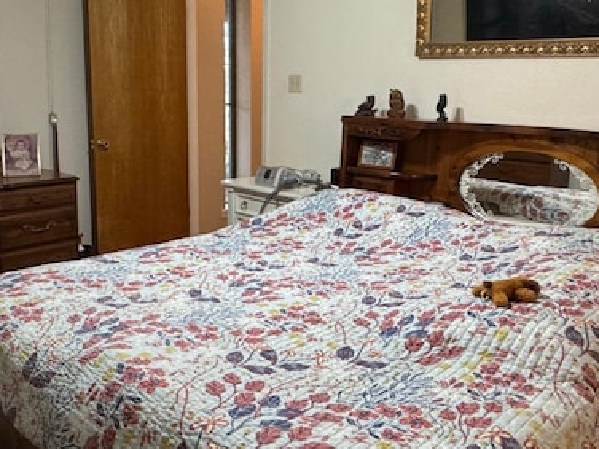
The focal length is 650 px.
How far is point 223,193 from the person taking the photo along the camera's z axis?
509 cm

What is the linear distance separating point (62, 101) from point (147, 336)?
3.01 meters

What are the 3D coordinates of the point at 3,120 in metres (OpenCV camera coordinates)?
(-1.77, -0.64, 4.09)

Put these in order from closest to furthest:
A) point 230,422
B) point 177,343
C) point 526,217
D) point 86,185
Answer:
1. point 230,422
2. point 177,343
3. point 526,217
4. point 86,185

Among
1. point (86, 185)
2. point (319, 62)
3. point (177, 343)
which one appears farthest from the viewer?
point (86, 185)

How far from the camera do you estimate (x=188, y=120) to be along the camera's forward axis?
4.74 meters

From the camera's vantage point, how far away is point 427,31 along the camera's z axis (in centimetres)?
308

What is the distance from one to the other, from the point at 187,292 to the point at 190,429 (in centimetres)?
80

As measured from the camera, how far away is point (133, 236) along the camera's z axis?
15.1ft

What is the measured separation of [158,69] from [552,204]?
2.89 m

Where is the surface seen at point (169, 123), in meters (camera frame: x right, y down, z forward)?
(-0.90, -0.71, 4.63)

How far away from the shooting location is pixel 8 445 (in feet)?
6.30

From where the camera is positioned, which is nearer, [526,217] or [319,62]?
[526,217]

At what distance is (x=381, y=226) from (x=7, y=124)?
263 centimetres

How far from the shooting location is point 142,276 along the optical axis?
2274 millimetres

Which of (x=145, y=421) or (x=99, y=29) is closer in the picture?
(x=145, y=421)

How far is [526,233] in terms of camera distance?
2.35 meters

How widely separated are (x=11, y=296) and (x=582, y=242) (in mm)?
1868

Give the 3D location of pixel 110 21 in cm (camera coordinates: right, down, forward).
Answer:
(-120, -130, 424)

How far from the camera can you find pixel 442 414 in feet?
4.44

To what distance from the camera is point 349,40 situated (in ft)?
11.5

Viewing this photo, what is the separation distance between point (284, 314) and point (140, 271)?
25.7 inches

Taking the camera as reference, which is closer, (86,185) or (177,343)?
(177,343)
